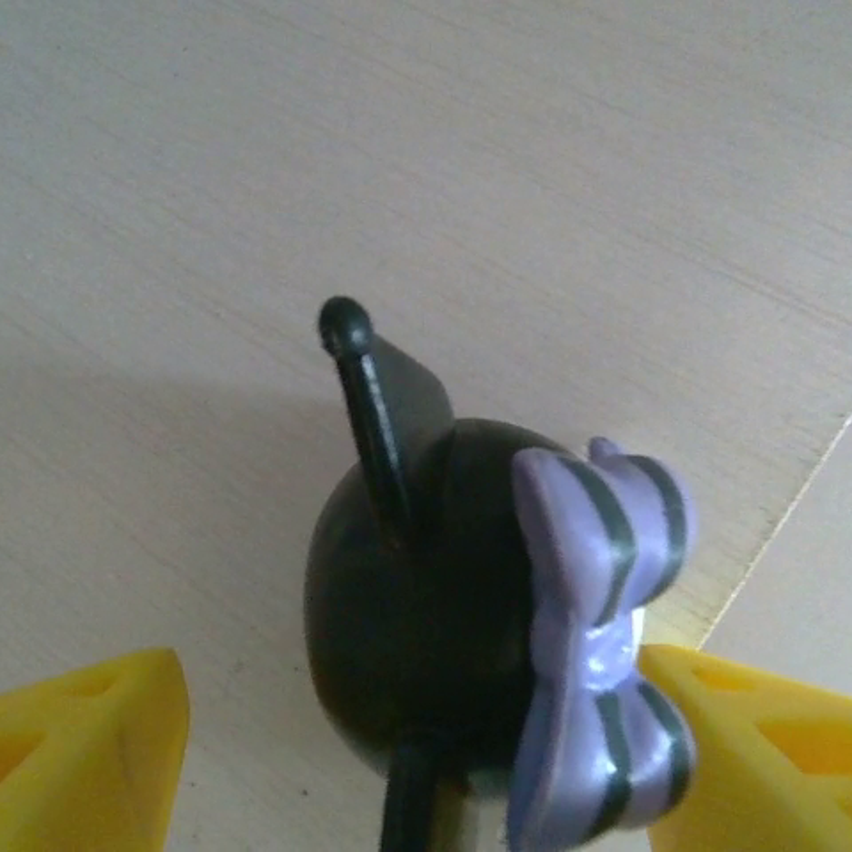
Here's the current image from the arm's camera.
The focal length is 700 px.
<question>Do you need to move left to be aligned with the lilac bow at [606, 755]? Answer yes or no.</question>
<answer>No.</answer>
